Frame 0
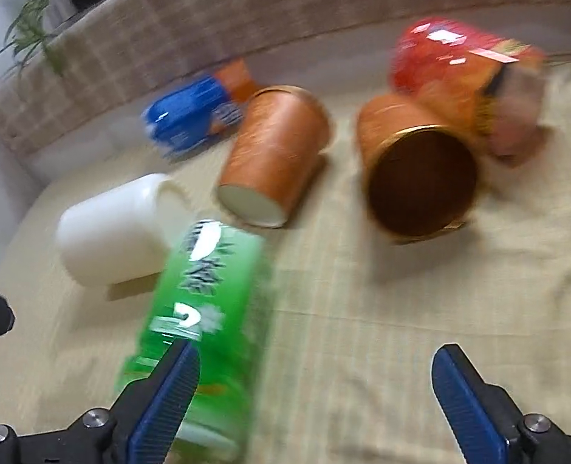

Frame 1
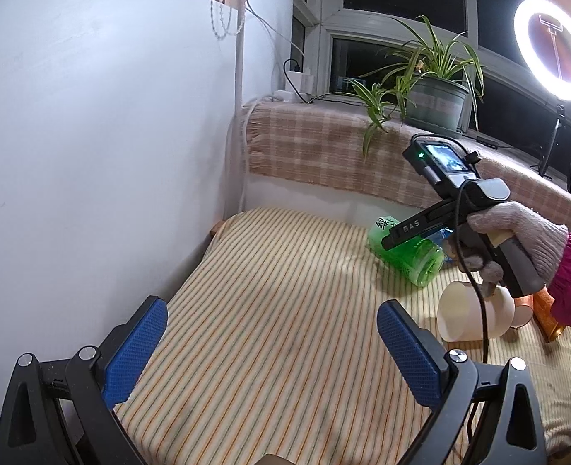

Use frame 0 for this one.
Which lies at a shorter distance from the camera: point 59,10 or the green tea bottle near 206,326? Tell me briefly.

The green tea bottle near 206,326 is closer.

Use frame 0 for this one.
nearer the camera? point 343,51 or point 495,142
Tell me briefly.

The closer one is point 495,142.

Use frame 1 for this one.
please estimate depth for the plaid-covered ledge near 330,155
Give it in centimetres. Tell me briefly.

Estimated at 43 cm.

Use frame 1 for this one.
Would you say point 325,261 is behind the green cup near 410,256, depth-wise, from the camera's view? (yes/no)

yes

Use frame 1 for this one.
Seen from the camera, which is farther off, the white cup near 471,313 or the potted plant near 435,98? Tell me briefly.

The potted plant, I'd say.

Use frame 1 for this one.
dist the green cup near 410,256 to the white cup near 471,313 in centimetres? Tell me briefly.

Around 13 cm, point to point.

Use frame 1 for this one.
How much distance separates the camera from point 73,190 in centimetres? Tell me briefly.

I'd estimate 18 cm.

